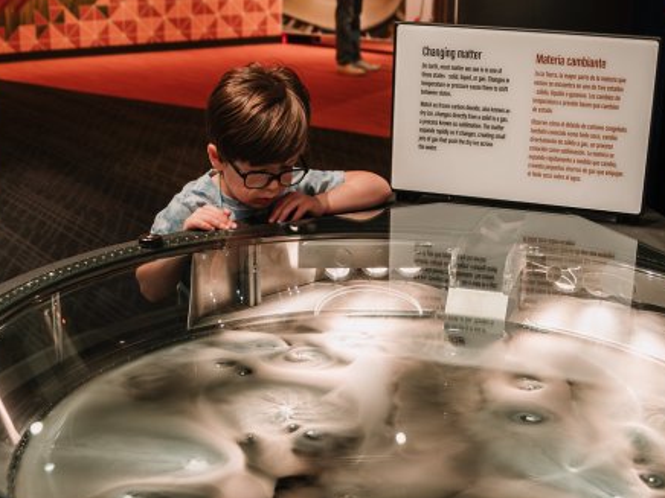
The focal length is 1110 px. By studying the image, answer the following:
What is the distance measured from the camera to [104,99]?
898 centimetres

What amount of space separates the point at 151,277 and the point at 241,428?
1.35ft

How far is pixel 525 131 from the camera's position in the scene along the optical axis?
6.89ft

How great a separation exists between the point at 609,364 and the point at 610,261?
25 cm

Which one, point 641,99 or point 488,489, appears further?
point 641,99

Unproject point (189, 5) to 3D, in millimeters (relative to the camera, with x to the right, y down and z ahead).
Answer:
(-1513, -2573, 12053)

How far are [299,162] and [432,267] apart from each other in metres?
0.47

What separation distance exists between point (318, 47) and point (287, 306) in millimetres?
10632

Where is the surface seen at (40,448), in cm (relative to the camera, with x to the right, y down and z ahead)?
(-36, 25, 137)

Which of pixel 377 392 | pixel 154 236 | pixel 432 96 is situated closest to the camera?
pixel 377 392

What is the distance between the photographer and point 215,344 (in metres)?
1.67

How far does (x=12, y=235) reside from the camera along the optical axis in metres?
5.21

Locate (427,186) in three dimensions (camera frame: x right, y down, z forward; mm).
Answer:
(186, -120, 2191)

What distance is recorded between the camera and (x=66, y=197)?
585 cm

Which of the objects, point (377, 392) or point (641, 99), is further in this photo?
point (641, 99)

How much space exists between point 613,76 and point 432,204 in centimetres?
39

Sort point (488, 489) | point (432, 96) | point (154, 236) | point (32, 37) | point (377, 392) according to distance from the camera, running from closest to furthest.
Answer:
1. point (488, 489)
2. point (377, 392)
3. point (154, 236)
4. point (432, 96)
5. point (32, 37)

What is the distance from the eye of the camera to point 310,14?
477 inches

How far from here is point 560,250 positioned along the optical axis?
1.83 meters

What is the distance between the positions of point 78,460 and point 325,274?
2.04 ft

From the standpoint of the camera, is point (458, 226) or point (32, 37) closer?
point (458, 226)

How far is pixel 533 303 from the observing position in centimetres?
171

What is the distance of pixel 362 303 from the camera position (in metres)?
1.78
